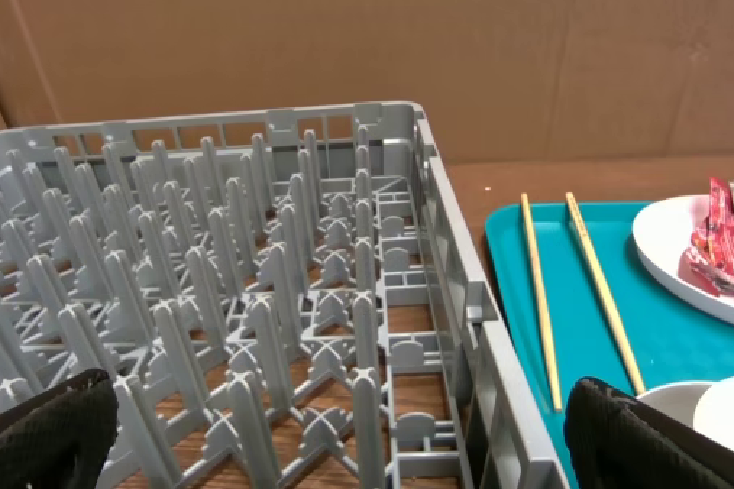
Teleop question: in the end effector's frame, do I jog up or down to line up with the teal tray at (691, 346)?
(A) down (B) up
A
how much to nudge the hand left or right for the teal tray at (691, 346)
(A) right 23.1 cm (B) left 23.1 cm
A
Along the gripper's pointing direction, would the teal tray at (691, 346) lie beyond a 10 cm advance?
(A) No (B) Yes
B
